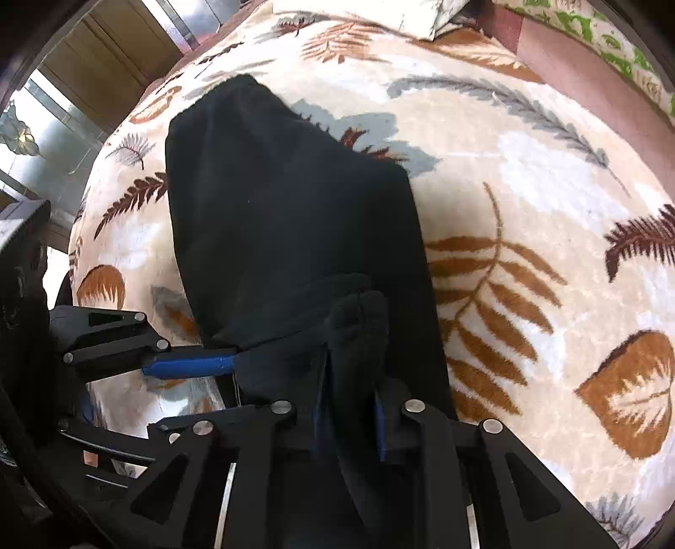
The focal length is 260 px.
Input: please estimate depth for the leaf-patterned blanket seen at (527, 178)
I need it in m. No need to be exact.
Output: 0.14 m
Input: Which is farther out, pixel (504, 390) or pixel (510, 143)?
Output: Pixel (510, 143)
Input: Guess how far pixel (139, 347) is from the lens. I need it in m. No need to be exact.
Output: 0.10 m
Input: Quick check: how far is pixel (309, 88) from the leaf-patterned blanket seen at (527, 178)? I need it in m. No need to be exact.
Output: 0.22 m
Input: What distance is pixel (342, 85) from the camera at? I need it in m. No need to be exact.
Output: 0.20 m
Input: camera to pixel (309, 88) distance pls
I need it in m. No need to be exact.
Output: 0.21 m
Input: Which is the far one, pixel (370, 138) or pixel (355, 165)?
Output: Pixel (370, 138)
